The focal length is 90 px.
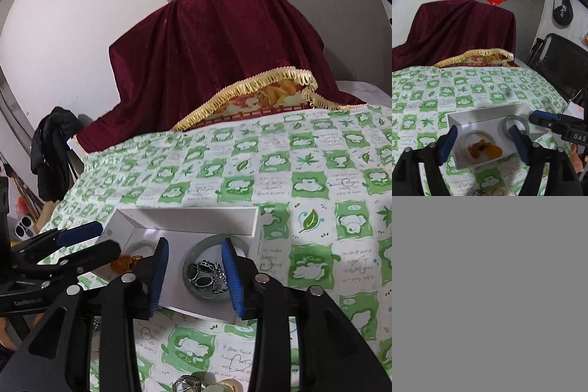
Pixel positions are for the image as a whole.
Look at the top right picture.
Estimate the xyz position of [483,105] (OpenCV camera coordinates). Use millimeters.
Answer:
(-16, 19, 235)

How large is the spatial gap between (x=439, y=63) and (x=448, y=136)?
1.120 feet

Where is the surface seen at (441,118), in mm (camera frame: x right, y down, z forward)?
(-106, 43, 178)

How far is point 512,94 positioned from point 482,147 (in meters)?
0.203

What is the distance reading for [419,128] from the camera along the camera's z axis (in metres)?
0.142

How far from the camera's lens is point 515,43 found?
36.0 cm

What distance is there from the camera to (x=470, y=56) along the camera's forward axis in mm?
370

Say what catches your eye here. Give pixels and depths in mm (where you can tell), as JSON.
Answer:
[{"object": "grey-green jade bangle", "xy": [516, 122]}, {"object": "pale bangle", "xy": [469, 134]}, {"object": "black folding chair", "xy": [564, 65]}, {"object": "white open box", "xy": [484, 119], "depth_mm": 200}, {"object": "maroon gold-fringed cloth", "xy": [461, 34], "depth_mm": 280}]

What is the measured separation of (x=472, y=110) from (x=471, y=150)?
0.240 feet

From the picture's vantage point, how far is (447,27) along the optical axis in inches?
9.08

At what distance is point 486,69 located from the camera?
15.49 inches

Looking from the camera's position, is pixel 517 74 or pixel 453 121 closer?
pixel 453 121

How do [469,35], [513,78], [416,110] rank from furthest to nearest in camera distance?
[513,78] > [469,35] > [416,110]

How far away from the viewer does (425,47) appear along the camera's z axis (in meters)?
0.232

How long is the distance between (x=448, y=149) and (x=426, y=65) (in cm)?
35.1

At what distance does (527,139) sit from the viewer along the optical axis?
0.261 ft

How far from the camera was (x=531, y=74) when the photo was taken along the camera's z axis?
0.495m

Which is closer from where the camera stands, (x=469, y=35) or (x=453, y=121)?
(x=453, y=121)
